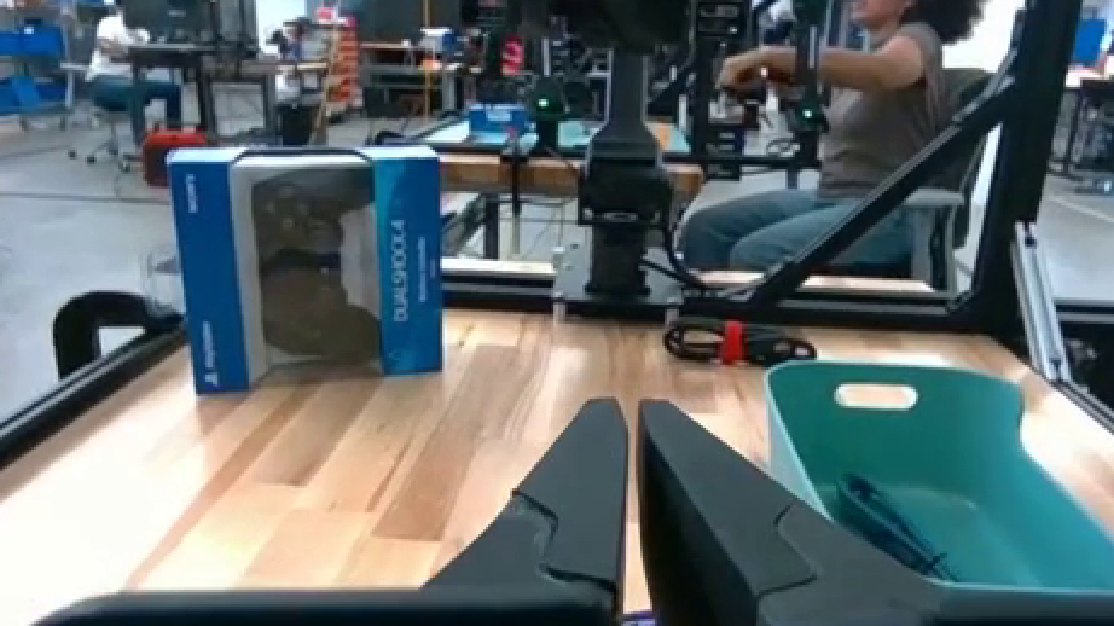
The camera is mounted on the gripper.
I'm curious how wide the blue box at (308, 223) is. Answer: Approximately 17.3 cm.
